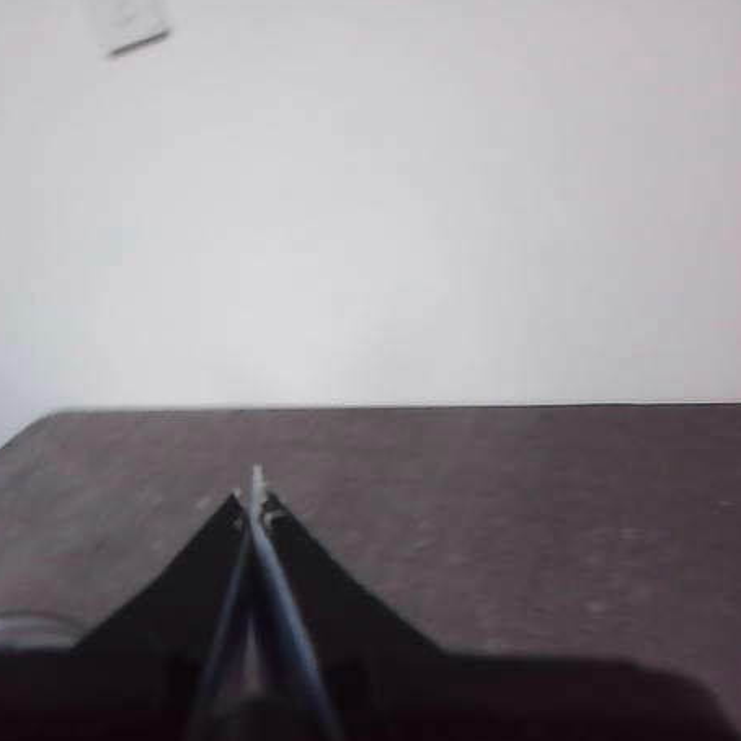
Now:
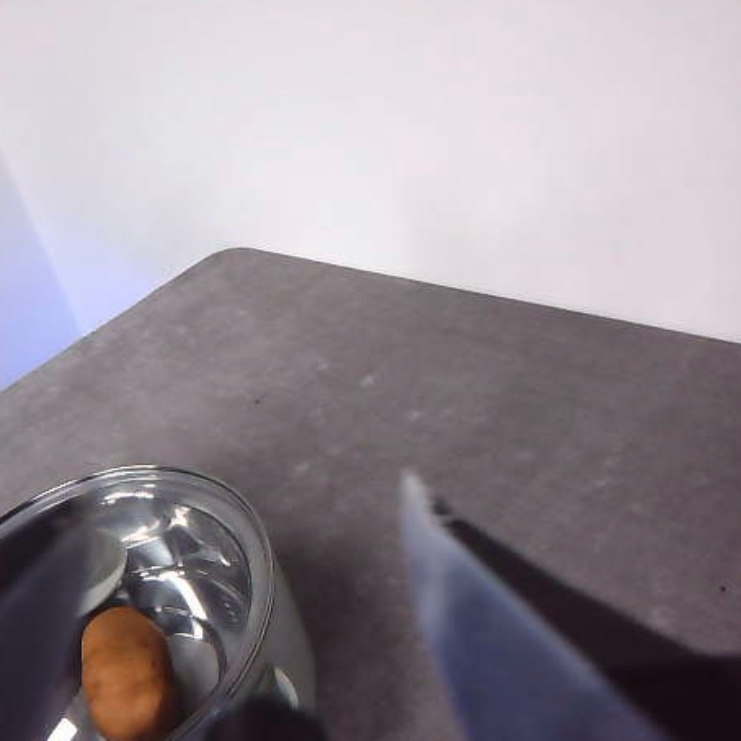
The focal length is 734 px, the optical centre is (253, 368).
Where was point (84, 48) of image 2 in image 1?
out of view
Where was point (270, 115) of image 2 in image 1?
[70, 280]
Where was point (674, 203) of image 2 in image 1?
[422, 299]
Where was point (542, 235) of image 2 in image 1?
[328, 346]
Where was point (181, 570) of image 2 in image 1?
hidden
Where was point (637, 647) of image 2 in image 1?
on the gripper
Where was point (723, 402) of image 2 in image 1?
[502, 455]
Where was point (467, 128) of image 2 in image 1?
[245, 265]
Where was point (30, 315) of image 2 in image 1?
out of view
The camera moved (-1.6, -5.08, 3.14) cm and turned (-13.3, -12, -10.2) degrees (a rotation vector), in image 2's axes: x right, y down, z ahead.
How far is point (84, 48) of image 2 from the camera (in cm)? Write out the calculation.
In image 1: out of view, so can't triangulate
Depth by eye ~ 112.8 cm
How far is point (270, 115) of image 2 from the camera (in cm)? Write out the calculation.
In image 1: (70, 280)
Lens distortion: small
Without the rotation = (70, 280) rotated by (13.3, 12, 10.2) degrees = (256, 85)
Disparity in y = 85 - 115 = -30 px
Pixels from centre = 85 - 368 = -283 px
Depth = (focal length * move down - pixels from centre * move ahead) / disparity = (734 * (-5.08) - (-283) * 3.14) / (-30) = (-3728.72 - (-888.62)) / (-30) = -2840.1 / (-30) = 94.7 cm
